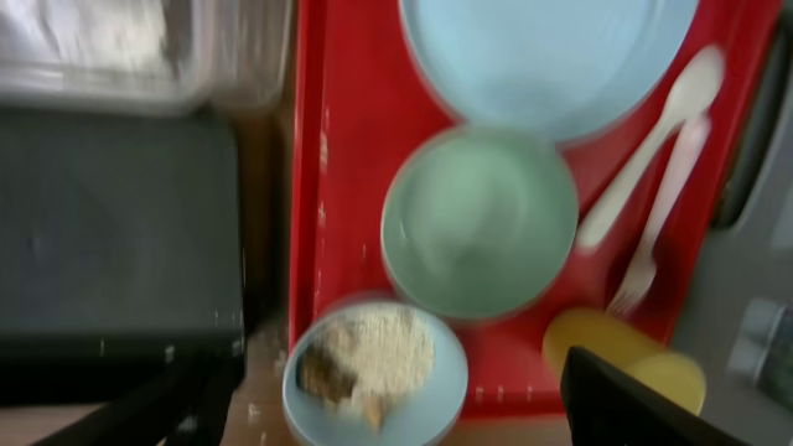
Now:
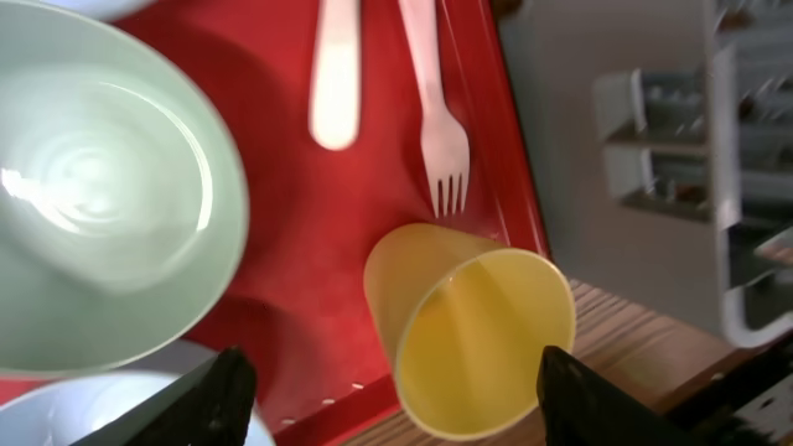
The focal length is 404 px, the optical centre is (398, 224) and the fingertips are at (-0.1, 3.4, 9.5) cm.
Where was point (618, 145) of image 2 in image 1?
[750, 341]
